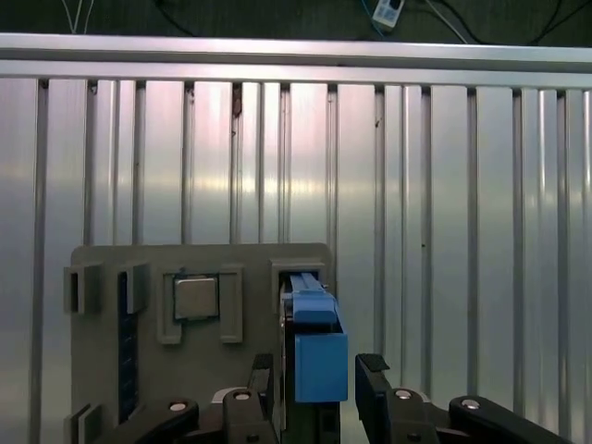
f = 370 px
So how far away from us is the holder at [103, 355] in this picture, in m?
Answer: 0.29 m.
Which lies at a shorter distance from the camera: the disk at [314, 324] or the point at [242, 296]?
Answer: The disk at [314, 324].
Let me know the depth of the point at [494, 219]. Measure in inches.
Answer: 12 in.
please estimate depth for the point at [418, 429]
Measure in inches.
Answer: 4 in.
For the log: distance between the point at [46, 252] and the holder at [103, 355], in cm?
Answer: 10 cm.
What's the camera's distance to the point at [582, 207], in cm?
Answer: 31 cm.
